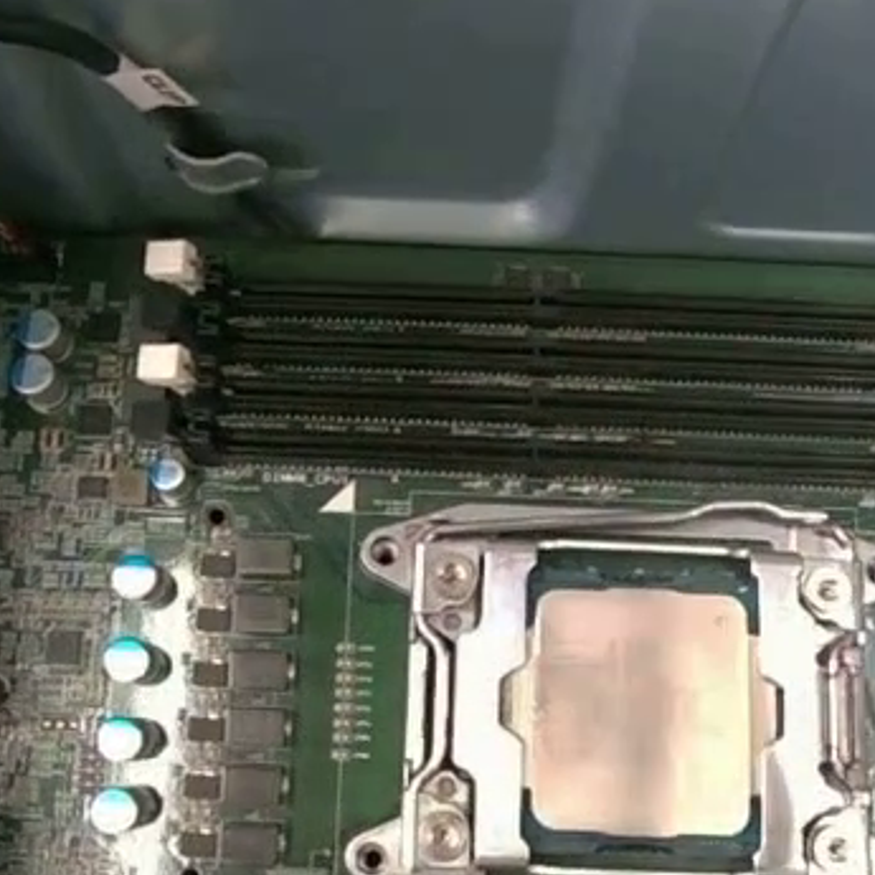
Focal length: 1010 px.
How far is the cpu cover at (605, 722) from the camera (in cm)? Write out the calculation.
Actual size ≈ 8.4 cm
Opposite edges: (408, 725), (869, 720)
Size in pixels = √((869 − 408)² + (725 − 720)²) = 461 px
Distance from the camera = focal length × actual size / size in pixels = 1010 × 8.4 / 461 = 18.4 cm
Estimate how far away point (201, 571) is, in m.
0.188
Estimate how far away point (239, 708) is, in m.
0.181
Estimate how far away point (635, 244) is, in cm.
20.0
